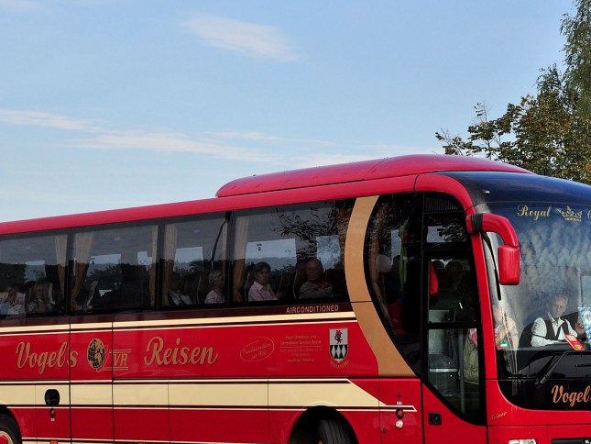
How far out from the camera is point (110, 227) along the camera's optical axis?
16.7 m

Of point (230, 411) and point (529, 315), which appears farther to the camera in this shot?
point (230, 411)

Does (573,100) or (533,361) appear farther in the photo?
(573,100)

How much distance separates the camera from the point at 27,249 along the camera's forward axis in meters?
17.6

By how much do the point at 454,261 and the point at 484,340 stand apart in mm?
828

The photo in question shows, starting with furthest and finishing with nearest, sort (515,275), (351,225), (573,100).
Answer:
(573,100) > (351,225) > (515,275)

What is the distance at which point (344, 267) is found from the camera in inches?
549

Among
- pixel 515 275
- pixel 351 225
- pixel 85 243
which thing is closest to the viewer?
pixel 515 275

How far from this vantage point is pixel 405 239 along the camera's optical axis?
13486 millimetres

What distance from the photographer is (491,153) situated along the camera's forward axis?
47.9m

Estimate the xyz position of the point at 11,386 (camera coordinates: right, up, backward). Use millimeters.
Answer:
(-3571, -2068, -17577)

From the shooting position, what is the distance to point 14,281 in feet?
58.2

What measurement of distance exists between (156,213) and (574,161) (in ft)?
113

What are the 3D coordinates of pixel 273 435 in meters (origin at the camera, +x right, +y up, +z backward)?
(-0.23, -2.21, -14.56)

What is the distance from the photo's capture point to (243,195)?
1536 cm

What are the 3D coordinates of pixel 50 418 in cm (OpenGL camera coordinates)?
(-300, -241, -1715)

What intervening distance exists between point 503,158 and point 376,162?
114 feet

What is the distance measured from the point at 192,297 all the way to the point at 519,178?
401 cm

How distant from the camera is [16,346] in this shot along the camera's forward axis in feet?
57.5

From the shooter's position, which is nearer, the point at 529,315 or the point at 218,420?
the point at 529,315

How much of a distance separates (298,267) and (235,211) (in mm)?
1252

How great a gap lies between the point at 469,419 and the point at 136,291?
4990 mm

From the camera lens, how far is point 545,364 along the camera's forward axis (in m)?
12.7
